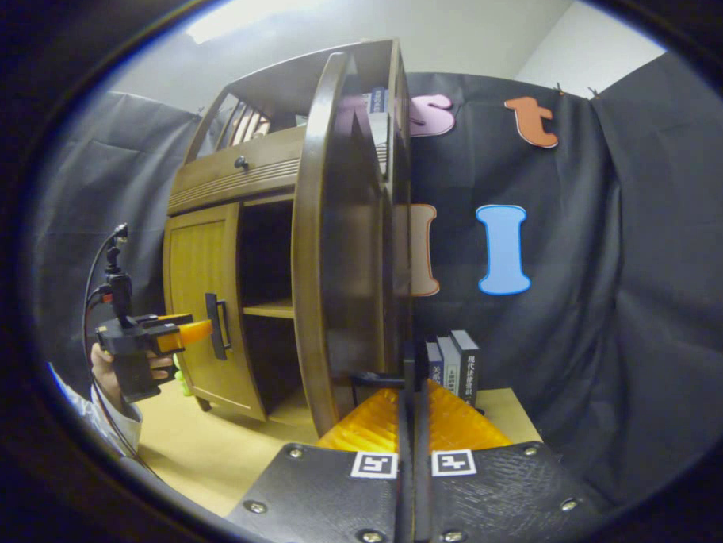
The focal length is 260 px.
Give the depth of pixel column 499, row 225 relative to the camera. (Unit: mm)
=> Approximately 705 mm.
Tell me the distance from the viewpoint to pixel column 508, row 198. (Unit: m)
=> Approximately 0.694 m.
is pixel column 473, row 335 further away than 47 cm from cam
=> Yes.
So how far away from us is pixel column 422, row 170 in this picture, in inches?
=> Approximately 30.1 in.
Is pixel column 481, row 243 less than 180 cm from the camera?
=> Yes.
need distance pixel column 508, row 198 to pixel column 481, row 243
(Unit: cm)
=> Approximately 19.8 cm.
